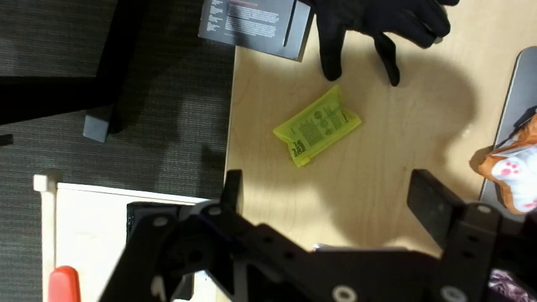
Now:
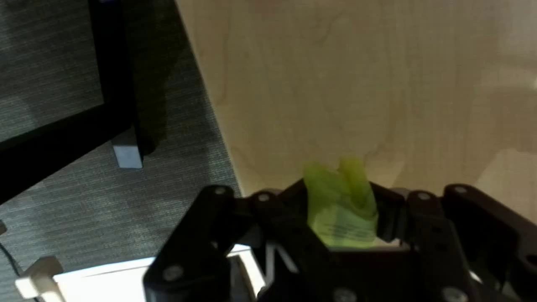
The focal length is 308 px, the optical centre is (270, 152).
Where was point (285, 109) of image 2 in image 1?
[265, 120]
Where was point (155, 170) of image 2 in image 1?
[112, 150]
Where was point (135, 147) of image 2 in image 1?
[106, 123]
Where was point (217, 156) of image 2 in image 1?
[173, 155]
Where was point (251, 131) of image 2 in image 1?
[244, 125]
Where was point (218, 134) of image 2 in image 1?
[182, 138]
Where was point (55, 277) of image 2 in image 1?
[59, 184]
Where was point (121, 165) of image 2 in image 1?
[84, 134]
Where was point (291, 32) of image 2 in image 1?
[280, 86]
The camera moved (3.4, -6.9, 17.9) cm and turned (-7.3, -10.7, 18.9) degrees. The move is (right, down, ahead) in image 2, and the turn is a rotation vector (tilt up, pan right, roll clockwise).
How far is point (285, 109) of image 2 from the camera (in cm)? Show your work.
Same point in image 1: (265, 120)
Lens distortion: small
Without the rotation = (265, 120) rotated by (7.3, 10.7, -18.9) degrees = (305, 73)
Disparity in y = 73 − 109 = -36 px
Pixels from centre = 73 − 152 = -79 px
Depth = (focal length × move down − pixels from centre × move ahead) ÷ disparity = (308 × (-6.9) − (-79) × 17.9) ÷ (-36) = (-2125.2 − (-1414.1)) ÷ (-36) = -711.1 ÷ (-36) = 19.8 cm
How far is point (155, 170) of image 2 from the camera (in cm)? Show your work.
Same point in image 1: (112, 150)
Lens distortion: small
Without the rotation = (112, 150) rotated by (7.3, 10.7, -18.9) degrees = (179, 151)
Disparity in x = 179 − 155 = 24 px
Pixels from centre = 179 − 270 = -91 px
Depth = (focal length × move right − pixels from centre × move ahead) ÷ disparity = (308 × 3.4 − (-91) × 17.9) ÷ 24 = (1047.2 − (-1628.9)) ÷ 24 = 2676.1 ÷ 24 = 111.5 cm
